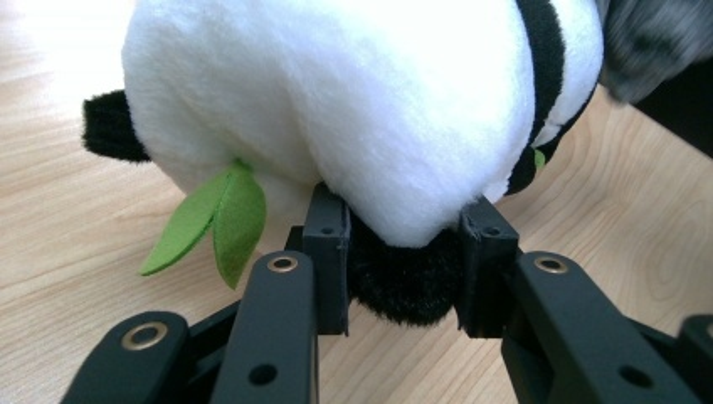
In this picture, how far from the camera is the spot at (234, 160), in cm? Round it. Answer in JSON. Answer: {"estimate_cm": 11}
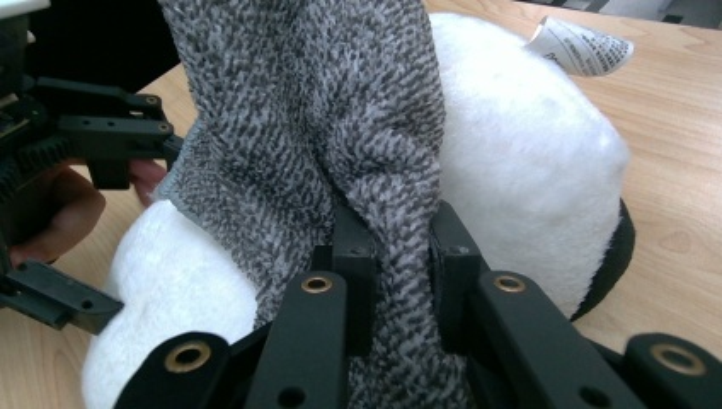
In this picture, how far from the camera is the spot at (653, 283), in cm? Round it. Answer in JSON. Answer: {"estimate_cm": 18}
